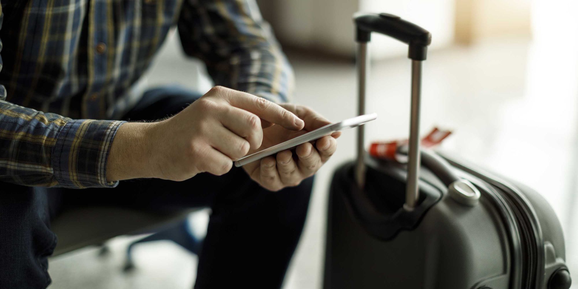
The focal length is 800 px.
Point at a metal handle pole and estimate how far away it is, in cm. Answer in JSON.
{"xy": [413, 137], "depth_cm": 90.7}
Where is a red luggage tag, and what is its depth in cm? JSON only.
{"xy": [396, 144], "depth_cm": 100.8}
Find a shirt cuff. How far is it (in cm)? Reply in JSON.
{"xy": [83, 153], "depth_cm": 82.6}
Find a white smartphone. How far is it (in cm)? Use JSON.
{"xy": [307, 137], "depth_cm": 80.1}
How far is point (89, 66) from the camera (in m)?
1.02
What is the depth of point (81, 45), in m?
1.02
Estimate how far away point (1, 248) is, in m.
0.83
